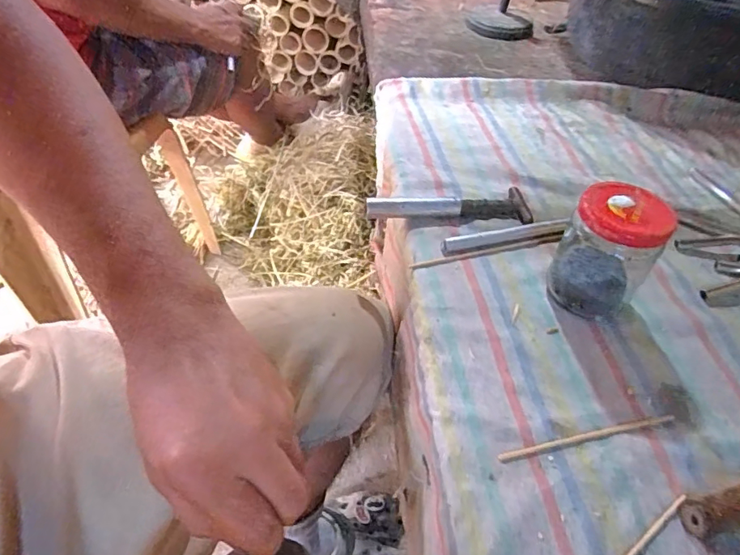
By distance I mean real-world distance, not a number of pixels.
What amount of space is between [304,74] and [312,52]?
8.7cm

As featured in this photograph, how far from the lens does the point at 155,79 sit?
80.2 centimetres

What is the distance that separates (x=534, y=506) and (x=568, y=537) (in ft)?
0.076

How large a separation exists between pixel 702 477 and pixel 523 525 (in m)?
0.124

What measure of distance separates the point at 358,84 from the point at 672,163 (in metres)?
1.111

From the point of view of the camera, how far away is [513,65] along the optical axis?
740 mm

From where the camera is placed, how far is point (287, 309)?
0.433 metres

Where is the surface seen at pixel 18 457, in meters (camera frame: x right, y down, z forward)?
(-0.226, 0.116, 0.320)

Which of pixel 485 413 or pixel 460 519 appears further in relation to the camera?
pixel 485 413

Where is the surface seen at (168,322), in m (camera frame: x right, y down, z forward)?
(-0.102, 0.023, 0.252)

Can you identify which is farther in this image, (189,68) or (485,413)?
(189,68)

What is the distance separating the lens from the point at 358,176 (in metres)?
1.071

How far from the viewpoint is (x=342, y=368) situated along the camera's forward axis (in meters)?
0.424

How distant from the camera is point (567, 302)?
40.1 cm

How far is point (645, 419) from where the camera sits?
34.3 centimetres

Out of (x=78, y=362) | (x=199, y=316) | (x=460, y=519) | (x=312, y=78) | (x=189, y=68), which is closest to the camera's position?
(x=199, y=316)

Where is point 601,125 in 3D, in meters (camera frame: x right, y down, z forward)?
(0.286, -0.188, 0.618)

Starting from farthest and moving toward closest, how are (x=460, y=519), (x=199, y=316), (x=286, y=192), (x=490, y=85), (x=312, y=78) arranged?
(x=312, y=78) → (x=286, y=192) → (x=490, y=85) → (x=460, y=519) → (x=199, y=316)

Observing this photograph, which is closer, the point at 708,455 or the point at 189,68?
the point at 708,455

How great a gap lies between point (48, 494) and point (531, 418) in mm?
317

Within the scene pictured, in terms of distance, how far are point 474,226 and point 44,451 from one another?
1.243 feet

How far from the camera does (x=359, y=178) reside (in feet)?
3.512

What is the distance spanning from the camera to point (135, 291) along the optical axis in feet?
0.841
